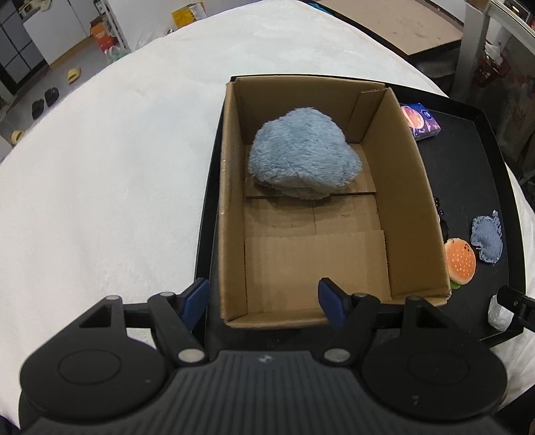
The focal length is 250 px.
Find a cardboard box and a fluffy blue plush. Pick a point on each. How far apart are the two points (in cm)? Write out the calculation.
Cardboard box: pixel (415, 187), depth ≈ 16.3 cm
Fluffy blue plush: pixel (304, 157), depth ≈ 17.8 cm
Offset in the image plane ≈ 8.7 cm
Depth offset = 17.8 − 16.3 = 1.5 cm
Straight-line distance = √(offset in the image plane² + depth offset²) = √(8.7² + 1.5²) = 8.8 cm
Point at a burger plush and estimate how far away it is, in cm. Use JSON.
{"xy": [460, 261], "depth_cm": 19.0}
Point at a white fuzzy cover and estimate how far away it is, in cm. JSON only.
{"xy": [110, 161], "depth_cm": 29.7}
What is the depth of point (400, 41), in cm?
37.3
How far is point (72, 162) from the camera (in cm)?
30.8
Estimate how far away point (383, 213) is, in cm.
21.9
